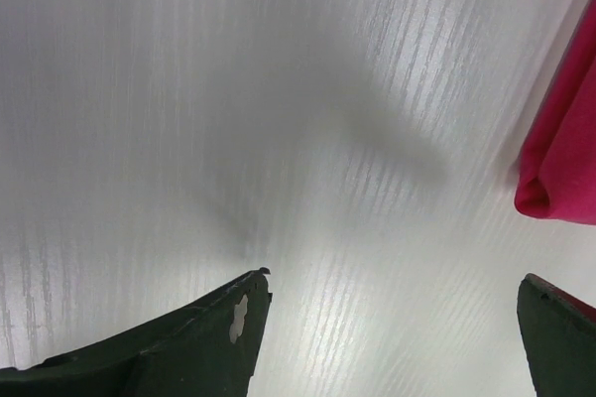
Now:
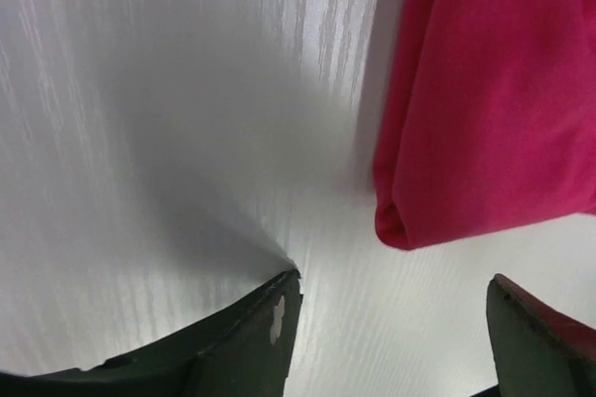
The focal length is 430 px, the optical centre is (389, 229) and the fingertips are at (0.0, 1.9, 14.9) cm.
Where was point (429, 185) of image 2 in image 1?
[576, 164]
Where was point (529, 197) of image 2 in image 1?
out of view
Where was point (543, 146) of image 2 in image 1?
out of view
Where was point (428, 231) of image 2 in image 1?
[568, 204]
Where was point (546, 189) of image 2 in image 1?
out of view
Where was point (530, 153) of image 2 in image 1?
out of view
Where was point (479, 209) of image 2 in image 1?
out of view
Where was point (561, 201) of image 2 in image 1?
out of view
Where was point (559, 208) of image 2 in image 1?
out of view
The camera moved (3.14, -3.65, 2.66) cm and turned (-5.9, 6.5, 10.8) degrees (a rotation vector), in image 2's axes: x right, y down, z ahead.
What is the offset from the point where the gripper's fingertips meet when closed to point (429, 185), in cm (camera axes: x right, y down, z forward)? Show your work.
Same point in image 1: (576, 164)
Lens distortion: small
Corrected for the turn = (576, 164) rotated by (5.9, -6.5, -10.8) degrees = (505, 92)
Parallax in y = 92 - 185 = -93 px
Pixels from centre = 92 - 229 = -137 px
Depth = (focal length * move down - pixels from centre * move ahead) / parallax = (430 * (-3.65) - (-137) * 2.66) / (-93) = (-1569.5 - (-364.42)) / (-93) = -1205.08 / (-93) = 13.0 cm
Right of the camera = (x - centre x) * depth / focal length = (429 - 389) * 13.0 / 430 = 1.2 cm
Down from the camera = (y - centre y) * depth / focal length = (185 - 229) * 13.0 / 430 = -1.3 cm
Offset = (right, down, depth) - fingertips = (1.2, -1.3, 13.0) - (0.0, 1.9, 14.9) = (1.2, -3.2, -1.9) cm
Between the fingers? no
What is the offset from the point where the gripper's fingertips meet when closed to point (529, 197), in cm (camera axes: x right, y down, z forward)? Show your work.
Same point in image 1: out of view, so can't triangulate
Estimated depth ~ 14.5 cm
Right of the camera = (x - centre x) * depth / focal length = (529 - 389) * 14.5 / 430 = 4.7 cm
Down from the camera = (y - centre y) * depth / focal length = (197 - 229) * 14.5 / 430 = -1.1 cm
Offset = (right, down, depth) - fingertips = (4.7, -1.1, 14.5) - (0.0, 1.9, 14.9) = (4.7, -3.0, -0.4) cm
Between the fingers? no
